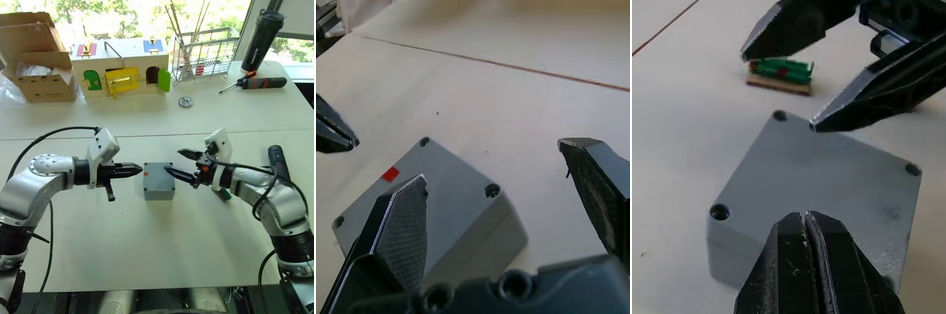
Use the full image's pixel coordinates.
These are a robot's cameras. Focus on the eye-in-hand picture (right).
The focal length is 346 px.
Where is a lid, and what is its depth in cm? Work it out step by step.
Location: (827, 173)
Endpoints: (735, 173), (907, 237)
Size in pixels = √((907 - 735)² + (237 - 173)²) = 184 px
Physical size ≈ 7.5 cm
Distance from the camera = focal length · physical size / size in pixels = 346 · 7.5 / 184 = 14.1 cm
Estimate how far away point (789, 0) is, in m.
0.167
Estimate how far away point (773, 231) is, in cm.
8.1
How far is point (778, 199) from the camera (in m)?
0.139
